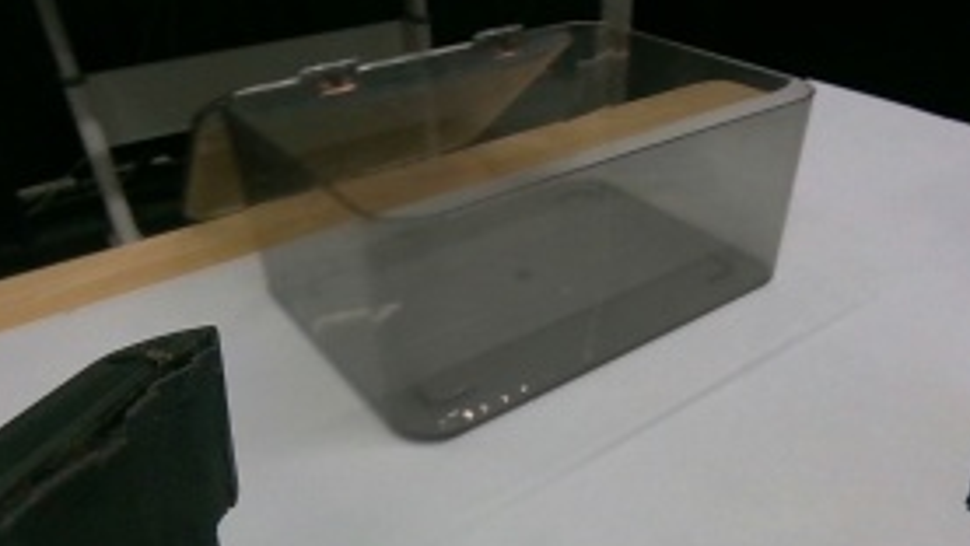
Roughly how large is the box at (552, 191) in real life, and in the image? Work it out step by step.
True size ≈ 26.2 cm
Edge pixels: (271, 289), (807, 103)
Size in the image = √((807 - 271)² + (289 - 103)²) = 567 px
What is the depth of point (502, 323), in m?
0.288
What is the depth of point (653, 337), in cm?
35.4
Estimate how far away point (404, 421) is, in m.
0.295
